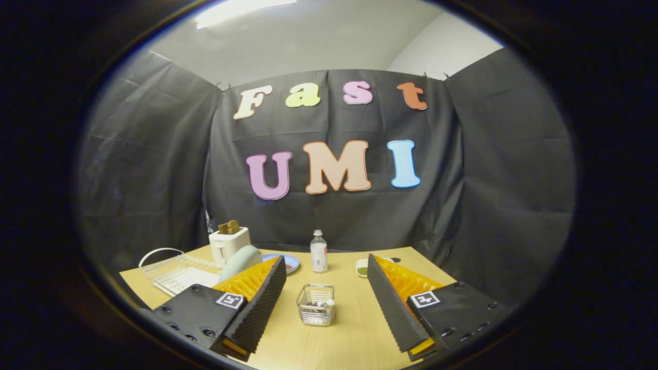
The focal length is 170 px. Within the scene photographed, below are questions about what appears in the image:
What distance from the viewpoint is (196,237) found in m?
0.775

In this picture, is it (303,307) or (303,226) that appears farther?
(303,226)

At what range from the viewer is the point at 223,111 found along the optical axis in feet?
3.257

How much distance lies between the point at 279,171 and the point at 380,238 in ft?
2.417

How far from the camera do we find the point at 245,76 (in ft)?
3.480

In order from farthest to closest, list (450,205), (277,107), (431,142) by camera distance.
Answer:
1. (277,107)
2. (431,142)
3. (450,205)

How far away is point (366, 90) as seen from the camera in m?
0.998

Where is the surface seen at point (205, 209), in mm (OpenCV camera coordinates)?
(-825, 174, 908)

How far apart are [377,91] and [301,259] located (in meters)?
1.258

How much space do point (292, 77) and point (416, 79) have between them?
0.968 meters

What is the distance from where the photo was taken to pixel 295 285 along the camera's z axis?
47.4 centimetres

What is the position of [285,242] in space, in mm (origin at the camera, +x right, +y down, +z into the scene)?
(-269, 398, 957)

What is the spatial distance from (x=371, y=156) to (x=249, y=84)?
3.879 feet

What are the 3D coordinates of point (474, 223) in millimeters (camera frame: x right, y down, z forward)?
(833, 243, 679)

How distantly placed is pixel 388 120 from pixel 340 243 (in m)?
0.909

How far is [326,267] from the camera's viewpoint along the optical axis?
57.0 centimetres

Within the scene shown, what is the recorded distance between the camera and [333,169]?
963 mm

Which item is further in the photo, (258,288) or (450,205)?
(450,205)

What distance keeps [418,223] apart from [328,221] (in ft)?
1.679

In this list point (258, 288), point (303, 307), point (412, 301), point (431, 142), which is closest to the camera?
point (412, 301)

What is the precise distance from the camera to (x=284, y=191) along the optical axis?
3.202 feet

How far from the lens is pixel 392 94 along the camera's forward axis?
967 mm

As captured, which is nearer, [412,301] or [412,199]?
[412,301]
